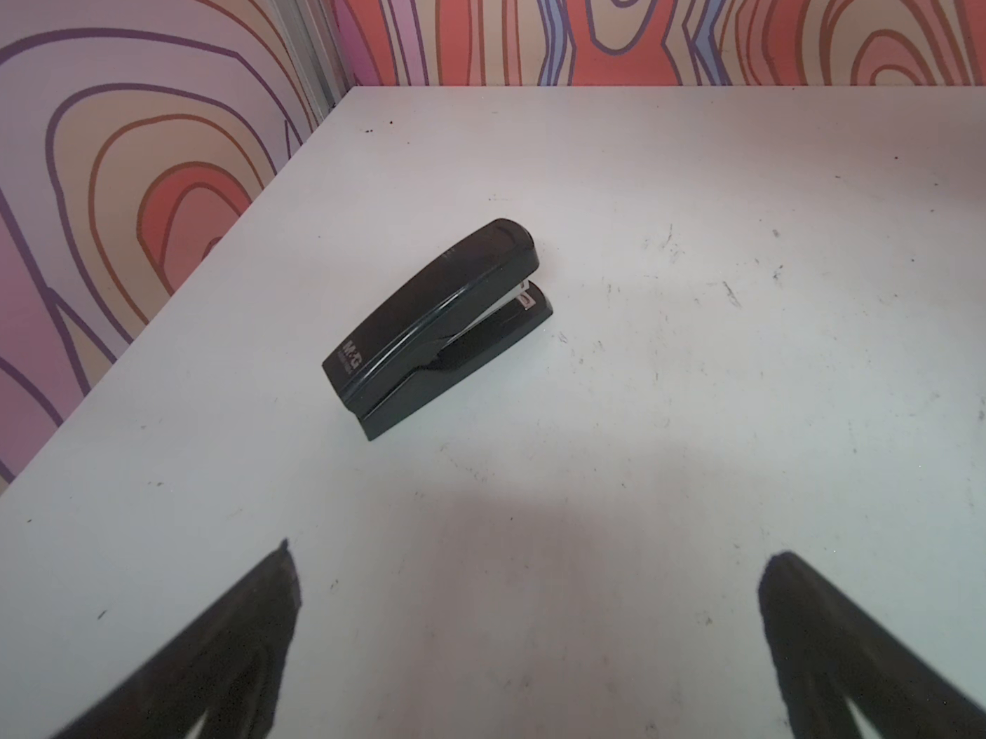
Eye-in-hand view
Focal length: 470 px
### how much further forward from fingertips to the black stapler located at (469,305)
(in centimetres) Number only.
11.4

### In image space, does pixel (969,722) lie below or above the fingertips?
below

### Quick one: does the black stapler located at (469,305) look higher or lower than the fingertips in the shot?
higher

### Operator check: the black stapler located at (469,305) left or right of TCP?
left

